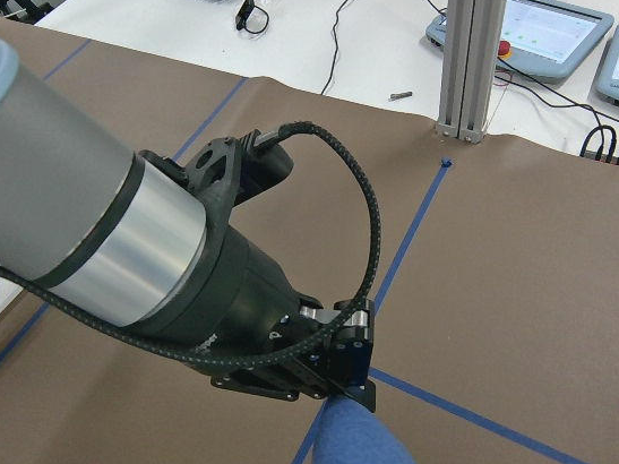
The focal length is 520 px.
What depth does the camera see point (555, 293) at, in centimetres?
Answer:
roughly 61.0 centimetres
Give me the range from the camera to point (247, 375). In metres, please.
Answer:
roughly 0.327 metres
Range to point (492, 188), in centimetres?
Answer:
roughly 71.2 centimetres
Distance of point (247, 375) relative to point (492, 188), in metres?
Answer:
roughly 0.503 metres
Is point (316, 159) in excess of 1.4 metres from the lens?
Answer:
no
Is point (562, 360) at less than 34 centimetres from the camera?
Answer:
no
